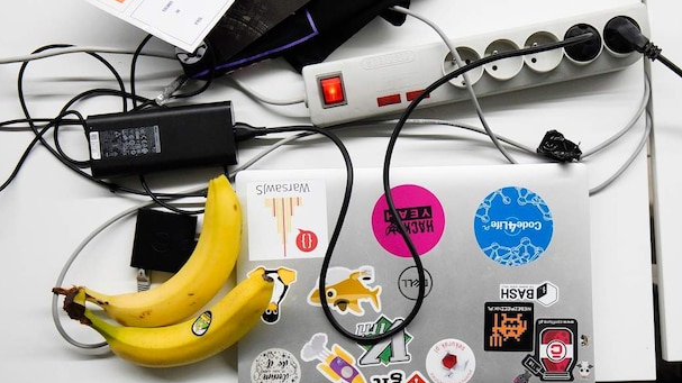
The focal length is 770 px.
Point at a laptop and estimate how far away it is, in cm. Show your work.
Position in the image: (457, 284)
Edge pixels: (238, 274), (589, 277)
Span in pixels = √((589 - 238)² + (277 - 274)²) = 351 px
Real span ≈ 34.8 cm
Depth = focal length · real span / span in pixels = 770 · 34.8 / 351 = 76.3 cm
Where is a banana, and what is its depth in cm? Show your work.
Position in the image: (192, 329)
Edge pixels: (109, 345), (296, 277)
Span in pixels = √((296 - 109)² + (345 - 277)²) = 199 px
Real span ≈ 19.2 cm
Depth = focal length · real span / span in pixels = 770 · 19.2 / 199 = 74.3 cm
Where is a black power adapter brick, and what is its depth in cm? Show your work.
Position in the image: (161, 139)
Edge pixels: (89, 147), (232, 131)
Span in pixels = √((232 - 89)² + (147 - 131)²) = 144 px
Real span ≈ 14.7 cm
Depth = focal length · real span / span in pixels = 770 · 14.7 / 144 = 78.6 cm
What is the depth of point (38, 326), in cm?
80.6
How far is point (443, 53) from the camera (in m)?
0.80
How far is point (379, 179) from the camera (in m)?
0.77
